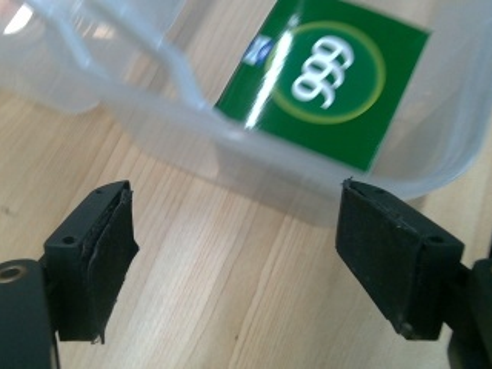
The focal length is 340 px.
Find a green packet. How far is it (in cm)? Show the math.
Position in the image: (317, 83)
Opposite edges: (252, 43), (395, 107)
Apparent size = sqrt((395 - 252)^2 + (107 - 43)^2) = 157 px
Physical size ≈ 8.3 cm
Depth = focal length * physical size / apparent size = 340 * 8.3 / 157 = 18.0 cm
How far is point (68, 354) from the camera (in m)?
0.208
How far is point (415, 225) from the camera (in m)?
0.074
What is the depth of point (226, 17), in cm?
27.1
